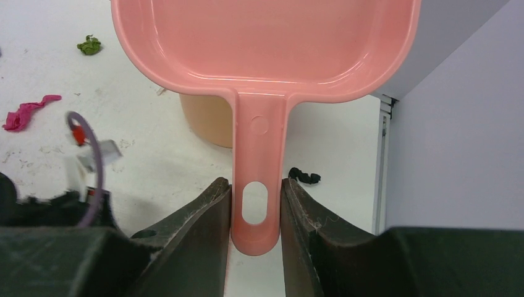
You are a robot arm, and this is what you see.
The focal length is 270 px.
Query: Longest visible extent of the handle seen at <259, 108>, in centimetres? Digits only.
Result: 8.0
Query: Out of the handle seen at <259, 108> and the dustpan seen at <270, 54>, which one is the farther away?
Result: dustpan
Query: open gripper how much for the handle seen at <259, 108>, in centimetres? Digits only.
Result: 2.3
